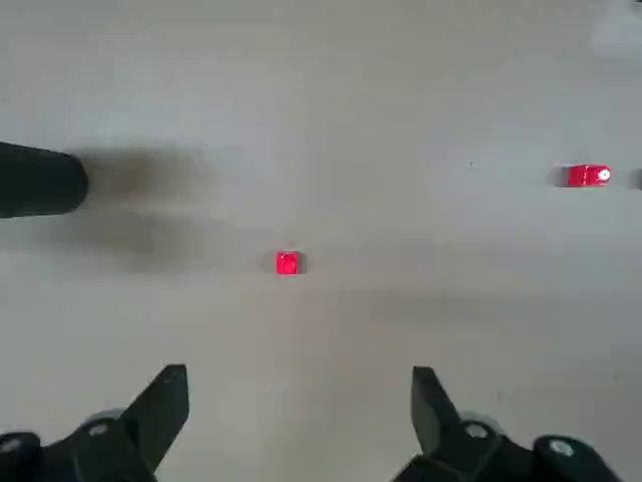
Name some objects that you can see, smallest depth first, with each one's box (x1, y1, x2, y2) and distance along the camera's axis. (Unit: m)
- black cylinder: [0, 143, 88, 218]; 0.471 m
- red cube: [568, 165, 611, 188]; 0.594 m
- red cube: [276, 251, 300, 275]; 0.595 m

